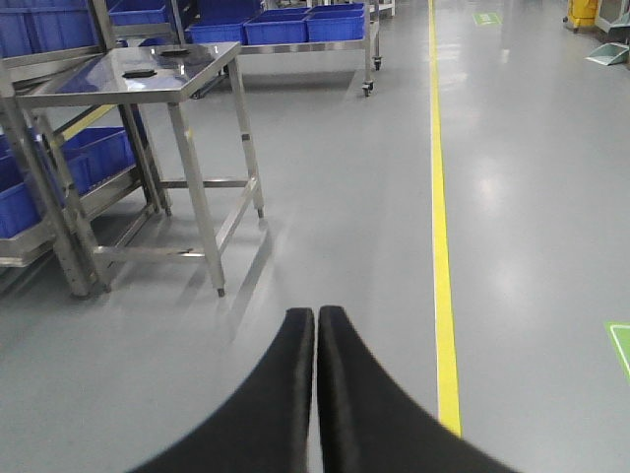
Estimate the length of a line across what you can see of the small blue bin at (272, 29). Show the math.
Actual span ~ 45.3 cm
Edges: (246, 30), (305, 28)
Span in the image = sqrt((305 - 246)**2 + (30 - 28)**2) = 59 px
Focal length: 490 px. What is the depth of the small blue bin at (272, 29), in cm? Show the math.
Distance from the camera = focal length * actual span / span in the image = 490 * 45.3 / 59 = 376.2 cm
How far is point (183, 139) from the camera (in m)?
1.443
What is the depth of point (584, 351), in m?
1.425
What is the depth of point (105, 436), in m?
1.316
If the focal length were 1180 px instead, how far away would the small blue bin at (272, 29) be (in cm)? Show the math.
Distance from the camera = focal length * actual span / span in the image = 1180 * 45.3 / 59 = 906.0 cm
